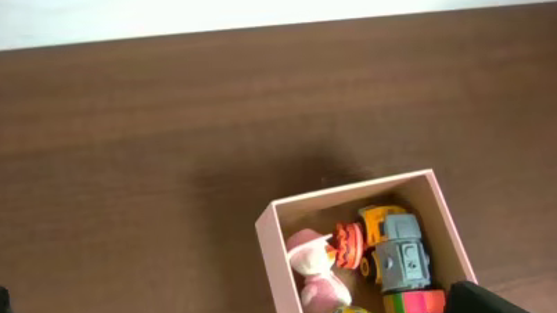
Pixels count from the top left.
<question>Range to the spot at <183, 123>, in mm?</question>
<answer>583</answer>
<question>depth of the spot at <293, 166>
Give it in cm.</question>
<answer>59.2</answer>
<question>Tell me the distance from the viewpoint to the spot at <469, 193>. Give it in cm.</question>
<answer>63.1</answer>
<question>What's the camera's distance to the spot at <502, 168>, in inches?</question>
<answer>25.9</answer>
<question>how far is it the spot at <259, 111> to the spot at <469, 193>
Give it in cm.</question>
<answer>30.2</answer>
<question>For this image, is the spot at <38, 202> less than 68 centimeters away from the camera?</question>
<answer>Yes.</answer>
